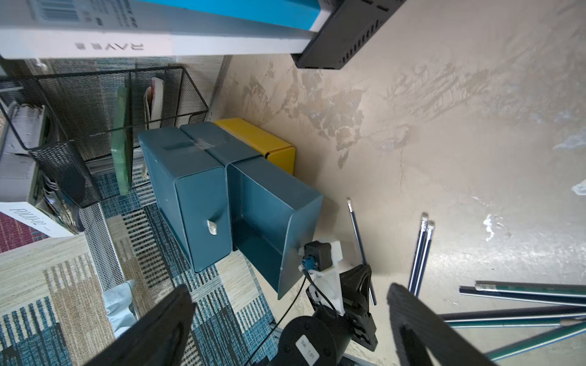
- Sideways move to line up with the yellow bottom drawer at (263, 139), please. Reply in plain English.
- To line the gripper up with the yellow bottom drawer, it needs to move 0.055 m to the left.
- How much reach is still needed along the approach axis to get level with the yellow bottom drawer? Reply in plain English.
- The axial distance from the jaws to the yellow bottom drawer is 0.341 m.
